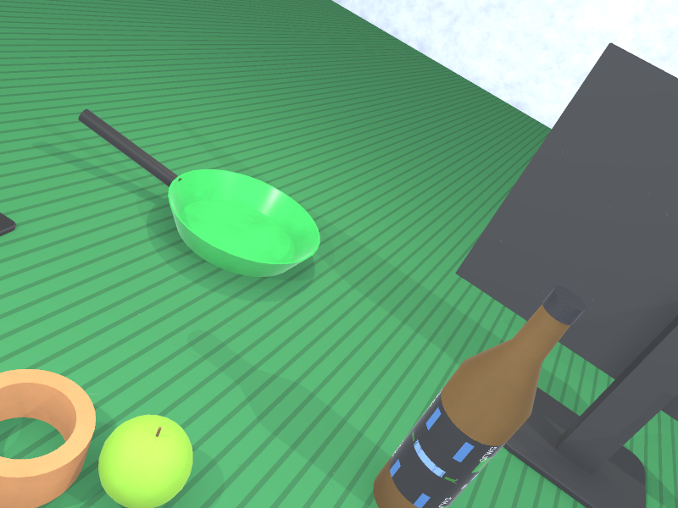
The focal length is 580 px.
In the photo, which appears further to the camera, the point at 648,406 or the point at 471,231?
the point at 471,231

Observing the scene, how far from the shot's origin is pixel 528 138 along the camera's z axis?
2332mm

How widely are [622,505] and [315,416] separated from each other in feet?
1.418

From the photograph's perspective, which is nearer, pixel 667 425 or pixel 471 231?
pixel 667 425

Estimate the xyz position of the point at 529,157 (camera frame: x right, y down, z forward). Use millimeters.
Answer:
(686, -350, 2093)

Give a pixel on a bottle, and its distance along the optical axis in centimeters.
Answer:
[475, 413], 51.8 centimeters

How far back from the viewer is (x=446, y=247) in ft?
3.908

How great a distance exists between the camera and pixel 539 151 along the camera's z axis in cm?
70.8

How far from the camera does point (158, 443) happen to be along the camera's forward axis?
1.581 feet

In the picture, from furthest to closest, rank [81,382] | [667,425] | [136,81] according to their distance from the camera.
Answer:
[136,81] → [667,425] → [81,382]

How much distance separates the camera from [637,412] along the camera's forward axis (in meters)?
0.730

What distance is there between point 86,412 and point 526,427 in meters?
0.579

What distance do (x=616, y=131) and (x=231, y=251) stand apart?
53.3 cm

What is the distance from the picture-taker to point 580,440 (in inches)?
30.55

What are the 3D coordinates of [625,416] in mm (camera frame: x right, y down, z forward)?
(364, 207, 739)

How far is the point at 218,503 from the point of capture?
1.772ft

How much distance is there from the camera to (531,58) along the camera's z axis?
104.13 inches

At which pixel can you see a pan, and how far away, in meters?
(227, 213), 0.938 meters

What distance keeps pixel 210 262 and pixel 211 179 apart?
18.4 centimetres
